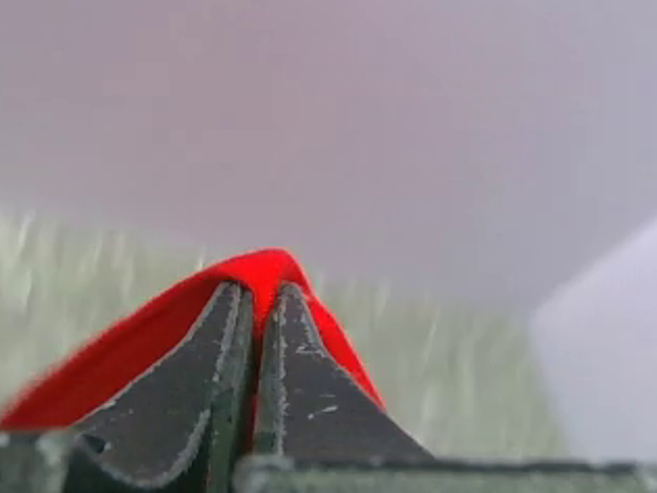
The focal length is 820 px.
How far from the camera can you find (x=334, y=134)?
29.49 inches

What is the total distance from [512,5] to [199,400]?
63.5 centimetres

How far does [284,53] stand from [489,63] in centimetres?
18.9

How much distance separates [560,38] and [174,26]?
336mm

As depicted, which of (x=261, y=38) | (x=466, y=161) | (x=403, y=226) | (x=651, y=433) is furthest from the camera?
(x=651, y=433)

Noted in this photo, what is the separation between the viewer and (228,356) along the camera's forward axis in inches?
4.15

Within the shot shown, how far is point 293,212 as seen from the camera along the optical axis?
83.1 cm

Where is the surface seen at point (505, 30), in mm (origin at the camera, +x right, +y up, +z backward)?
(150, 184, -689)

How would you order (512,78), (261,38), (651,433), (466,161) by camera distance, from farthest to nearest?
(651,433) > (466,161) > (512,78) > (261,38)

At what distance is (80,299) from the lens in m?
0.713

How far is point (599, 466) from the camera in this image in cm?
3.4

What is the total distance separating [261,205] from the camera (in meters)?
0.810

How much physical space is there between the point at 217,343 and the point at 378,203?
0.745m

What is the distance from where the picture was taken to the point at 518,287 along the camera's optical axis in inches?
42.02

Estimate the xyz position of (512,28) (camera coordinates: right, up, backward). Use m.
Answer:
(0.155, 0.185, -0.688)

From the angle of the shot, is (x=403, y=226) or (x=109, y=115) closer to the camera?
(x=109, y=115)

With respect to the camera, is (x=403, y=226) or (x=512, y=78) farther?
(x=403, y=226)

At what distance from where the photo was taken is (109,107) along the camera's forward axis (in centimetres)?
66.0

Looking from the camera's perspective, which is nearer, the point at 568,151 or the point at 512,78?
the point at 512,78

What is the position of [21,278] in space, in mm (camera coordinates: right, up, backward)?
(-262, -27, -690)

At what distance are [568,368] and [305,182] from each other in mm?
474

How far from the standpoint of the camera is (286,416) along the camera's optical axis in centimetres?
8.6

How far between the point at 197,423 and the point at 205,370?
0.017 m
